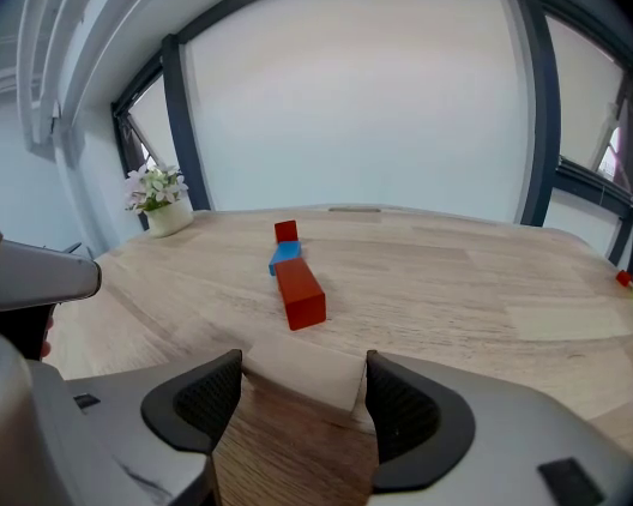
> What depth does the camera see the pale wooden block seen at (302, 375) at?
8.4 centimeters
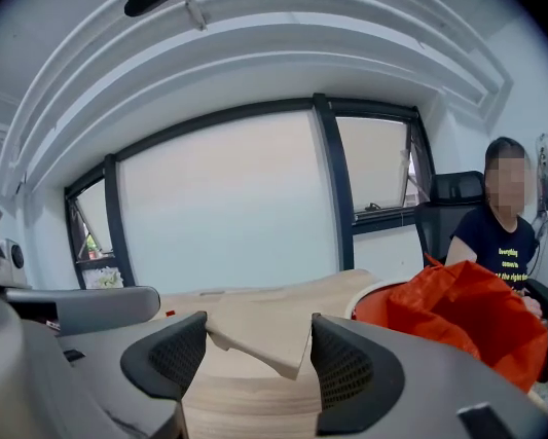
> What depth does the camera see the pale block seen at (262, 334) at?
8.6 centimeters
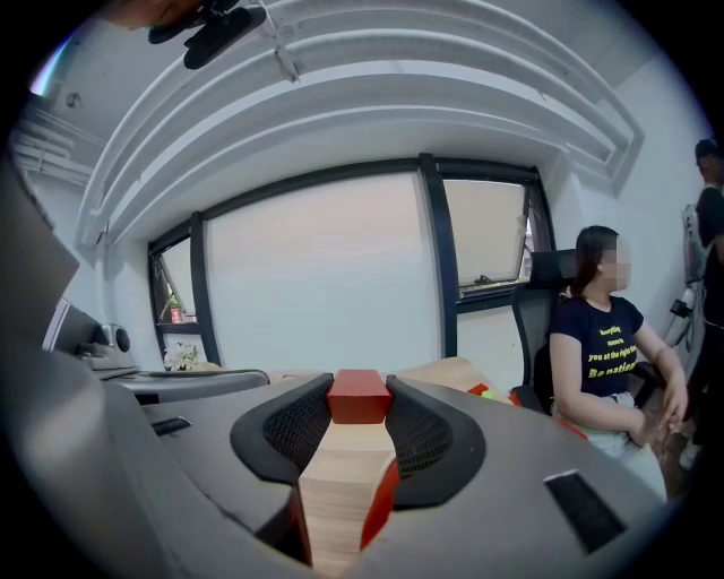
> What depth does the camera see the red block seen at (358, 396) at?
8.5 centimeters
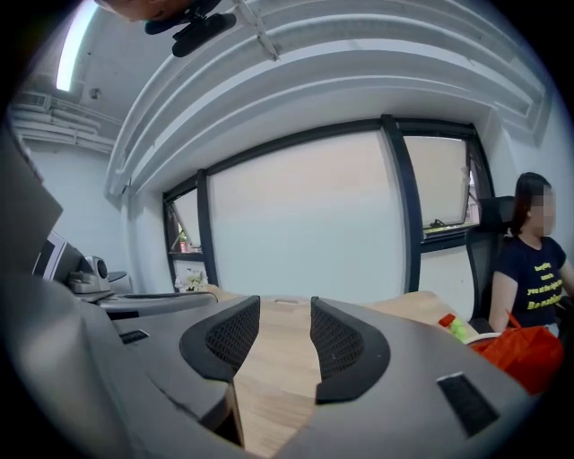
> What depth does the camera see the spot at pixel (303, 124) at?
78.1 centimeters
